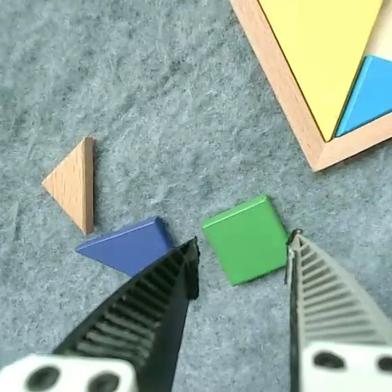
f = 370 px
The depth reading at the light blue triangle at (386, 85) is 15 cm.
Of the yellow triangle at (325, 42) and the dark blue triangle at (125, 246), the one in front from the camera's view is the yellow triangle.
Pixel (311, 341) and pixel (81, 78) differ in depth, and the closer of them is pixel (311, 341).
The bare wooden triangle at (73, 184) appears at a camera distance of 18 cm.
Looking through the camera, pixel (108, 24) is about 17 cm away.
